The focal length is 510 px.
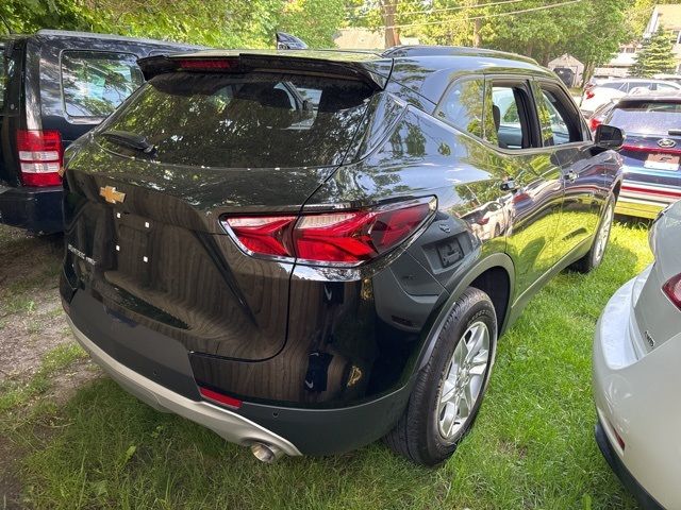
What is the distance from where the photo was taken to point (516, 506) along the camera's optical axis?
2.04m

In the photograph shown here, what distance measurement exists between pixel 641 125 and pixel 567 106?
8.20ft

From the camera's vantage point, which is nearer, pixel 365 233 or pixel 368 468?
pixel 365 233

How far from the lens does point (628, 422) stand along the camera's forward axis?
5.10 ft

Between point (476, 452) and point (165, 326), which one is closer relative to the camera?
point (165, 326)

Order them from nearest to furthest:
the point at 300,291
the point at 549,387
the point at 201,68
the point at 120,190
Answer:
the point at 300,291, the point at 120,190, the point at 201,68, the point at 549,387

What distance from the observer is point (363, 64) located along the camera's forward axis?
183 centimetres

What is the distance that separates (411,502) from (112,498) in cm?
119

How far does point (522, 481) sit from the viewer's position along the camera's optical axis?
2.15 metres

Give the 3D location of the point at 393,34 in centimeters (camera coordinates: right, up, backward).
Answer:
(317, 1327, -3045)

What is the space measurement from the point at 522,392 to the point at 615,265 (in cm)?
255

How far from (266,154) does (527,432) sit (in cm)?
177

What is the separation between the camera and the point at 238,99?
76.0 inches

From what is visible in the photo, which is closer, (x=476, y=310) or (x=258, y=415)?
(x=258, y=415)

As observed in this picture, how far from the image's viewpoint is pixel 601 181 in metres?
3.72

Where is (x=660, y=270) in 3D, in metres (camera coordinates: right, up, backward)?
(1.12, -0.05, -1.78)

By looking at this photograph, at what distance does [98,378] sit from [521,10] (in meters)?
42.2

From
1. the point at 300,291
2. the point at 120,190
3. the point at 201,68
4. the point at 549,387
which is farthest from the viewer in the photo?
the point at 549,387

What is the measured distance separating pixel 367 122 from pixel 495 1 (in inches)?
1663

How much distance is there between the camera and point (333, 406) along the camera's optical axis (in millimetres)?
1593

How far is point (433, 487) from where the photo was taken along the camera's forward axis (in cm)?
211

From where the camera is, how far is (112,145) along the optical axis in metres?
2.02

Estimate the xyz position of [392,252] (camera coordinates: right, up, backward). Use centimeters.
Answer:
(16, 1, -160)
